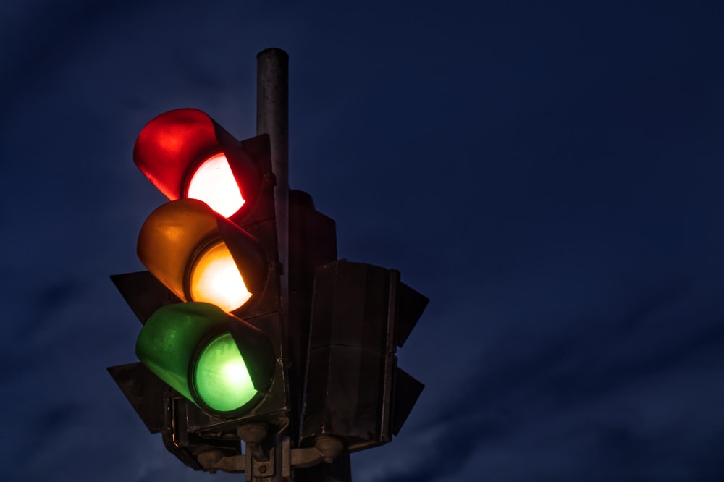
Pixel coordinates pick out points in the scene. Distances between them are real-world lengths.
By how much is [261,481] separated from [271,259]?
778 mm

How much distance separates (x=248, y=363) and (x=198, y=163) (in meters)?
1.03

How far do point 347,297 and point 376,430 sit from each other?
0.50 m

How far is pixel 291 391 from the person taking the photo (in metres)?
2.96

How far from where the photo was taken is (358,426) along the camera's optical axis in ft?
9.39

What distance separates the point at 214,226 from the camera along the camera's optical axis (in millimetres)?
2855

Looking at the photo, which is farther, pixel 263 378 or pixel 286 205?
pixel 286 205

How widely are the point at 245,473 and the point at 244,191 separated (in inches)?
39.9

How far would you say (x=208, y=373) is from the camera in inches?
107

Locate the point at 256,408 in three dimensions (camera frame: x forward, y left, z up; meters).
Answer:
(2.68, 0.35, -0.55)

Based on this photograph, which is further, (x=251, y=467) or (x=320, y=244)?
(x=320, y=244)

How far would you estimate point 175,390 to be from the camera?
3035 mm

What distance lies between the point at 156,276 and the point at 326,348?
67 centimetres

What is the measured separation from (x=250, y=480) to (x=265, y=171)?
113 centimetres

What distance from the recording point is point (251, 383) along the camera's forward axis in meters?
2.71

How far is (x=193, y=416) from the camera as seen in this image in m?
2.90

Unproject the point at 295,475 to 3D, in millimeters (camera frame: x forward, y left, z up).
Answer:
(3012, 246, -871)

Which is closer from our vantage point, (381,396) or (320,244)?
(381,396)

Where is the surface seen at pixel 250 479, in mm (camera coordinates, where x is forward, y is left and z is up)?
(2807, 384, -824)

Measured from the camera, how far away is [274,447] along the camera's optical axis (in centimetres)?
281

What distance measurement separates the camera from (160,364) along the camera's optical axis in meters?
2.69
